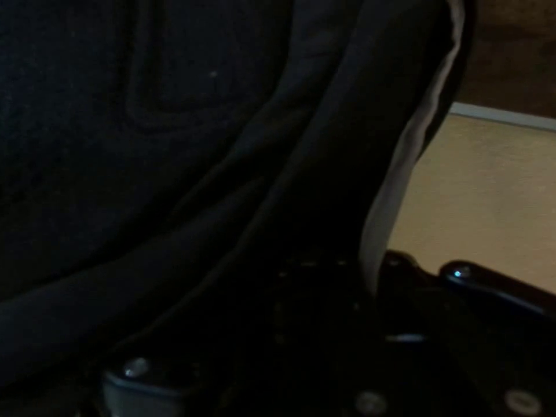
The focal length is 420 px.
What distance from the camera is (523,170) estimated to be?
352 millimetres

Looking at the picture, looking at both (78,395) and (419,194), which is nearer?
(78,395)

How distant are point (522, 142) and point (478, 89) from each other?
0.198 ft

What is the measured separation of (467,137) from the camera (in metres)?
0.384

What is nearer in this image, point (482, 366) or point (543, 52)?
point (482, 366)

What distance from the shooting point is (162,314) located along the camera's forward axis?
100mm

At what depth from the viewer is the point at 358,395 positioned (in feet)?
0.228

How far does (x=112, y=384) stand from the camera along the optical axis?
0.255 ft

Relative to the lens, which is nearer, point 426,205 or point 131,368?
point 131,368

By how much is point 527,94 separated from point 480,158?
6.9 cm

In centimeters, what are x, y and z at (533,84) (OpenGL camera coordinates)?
(21.4, 10.4, -36.3)

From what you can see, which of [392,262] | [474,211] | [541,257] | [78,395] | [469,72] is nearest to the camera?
[78,395]

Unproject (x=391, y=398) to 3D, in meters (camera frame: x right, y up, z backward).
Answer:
(0.019, -0.031, -0.070)

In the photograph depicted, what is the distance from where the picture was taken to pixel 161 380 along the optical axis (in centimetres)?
8.2

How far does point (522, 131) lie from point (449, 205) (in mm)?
125

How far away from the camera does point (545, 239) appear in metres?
0.304

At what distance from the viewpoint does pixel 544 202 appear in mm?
326

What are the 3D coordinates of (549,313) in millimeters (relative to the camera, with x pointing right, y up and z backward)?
(66, -25, -105)

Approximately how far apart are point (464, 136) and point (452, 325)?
1.095 ft

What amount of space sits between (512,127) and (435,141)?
73mm

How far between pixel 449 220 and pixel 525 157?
10.3 cm

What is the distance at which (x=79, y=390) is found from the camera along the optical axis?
0.077m

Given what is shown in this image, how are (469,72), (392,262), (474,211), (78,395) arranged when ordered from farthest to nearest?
(469,72), (474,211), (392,262), (78,395)
